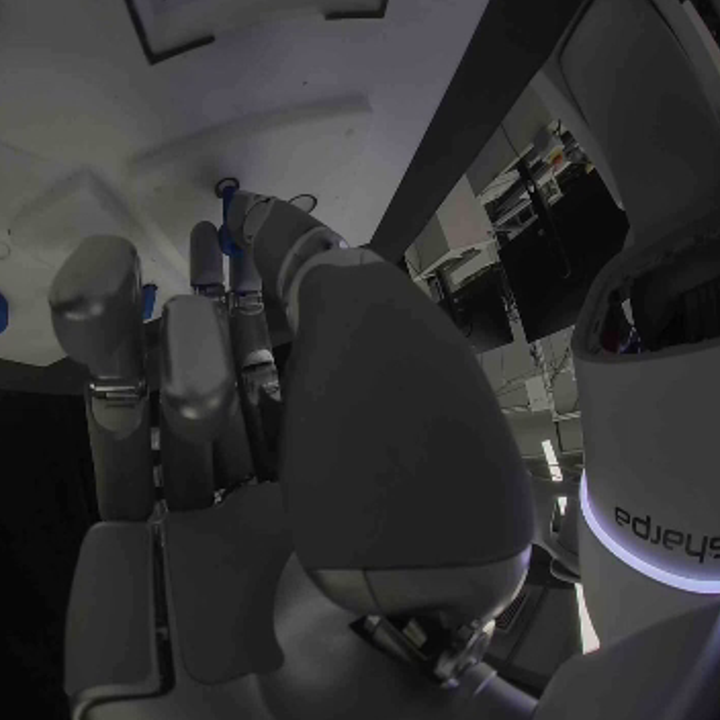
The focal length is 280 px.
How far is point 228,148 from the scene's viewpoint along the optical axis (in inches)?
3.50

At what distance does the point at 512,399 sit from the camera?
344.4cm

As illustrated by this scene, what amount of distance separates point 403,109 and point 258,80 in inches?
3.15

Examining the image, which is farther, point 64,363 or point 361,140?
point 64,363

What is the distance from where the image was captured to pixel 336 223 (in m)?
0.204

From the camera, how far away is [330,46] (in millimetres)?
73

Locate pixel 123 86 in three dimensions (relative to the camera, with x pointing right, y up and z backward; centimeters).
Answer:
(-7.2, 6.9, -4.6)

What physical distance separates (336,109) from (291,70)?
2.8 centimetres

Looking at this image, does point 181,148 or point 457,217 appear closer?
point 181,148

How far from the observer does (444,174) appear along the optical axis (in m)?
0.210

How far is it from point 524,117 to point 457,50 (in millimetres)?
898

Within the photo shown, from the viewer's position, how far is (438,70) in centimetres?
10.3

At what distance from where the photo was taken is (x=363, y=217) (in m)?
0.218

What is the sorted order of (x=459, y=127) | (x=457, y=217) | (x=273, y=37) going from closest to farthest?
(x=273, y=37)
(x=459, y=127)
(x=457, y=217)

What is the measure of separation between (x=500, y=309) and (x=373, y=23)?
1667 millimetres

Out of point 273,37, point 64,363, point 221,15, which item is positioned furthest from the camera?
point 64,363

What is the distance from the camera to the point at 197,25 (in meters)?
0.036

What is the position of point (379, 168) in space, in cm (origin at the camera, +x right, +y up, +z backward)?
(1.6, 9.9, -16.3)

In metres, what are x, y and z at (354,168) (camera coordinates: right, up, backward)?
(0.000, 0.088, -0.144)

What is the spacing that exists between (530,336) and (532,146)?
0.610 m

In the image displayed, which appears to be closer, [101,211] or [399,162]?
[101,211]

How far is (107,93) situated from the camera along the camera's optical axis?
0.144ft

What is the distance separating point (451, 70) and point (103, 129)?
158 mm
